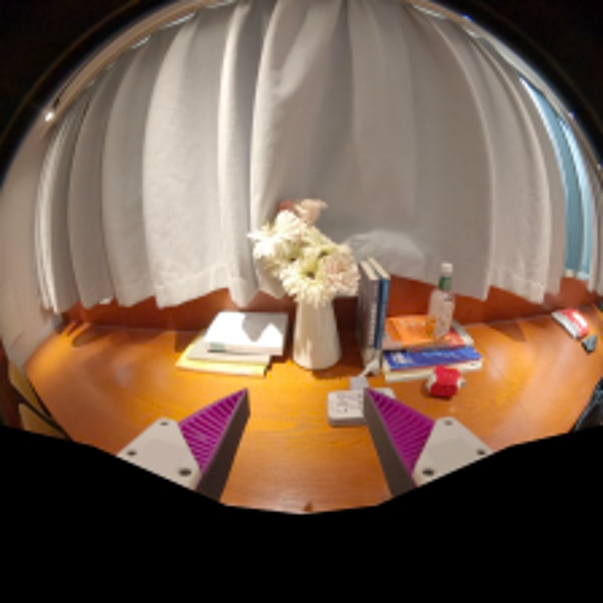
the spot at (308, 243) camera range:
48.3 centimeters.
camera range to the spot at (337, 249):
47.0 centimeters.
camera-to-spot at (230, 335) distance:
66.7 centimeters.
the spot at (345, 117) ↔ the spot at (318, 211) distance:
29.1 centimeters.
camera depth of the spot at (318, 211):
52.7 centimeters.
the spot at (321, 205) to the spot at (230, 335) dist:
43.8 centimeters.
the spot at (345, 117) range from camera:
47.1 centimeters.
sensor-to-spot at (380, 329) distance:
53.2 centimeters.
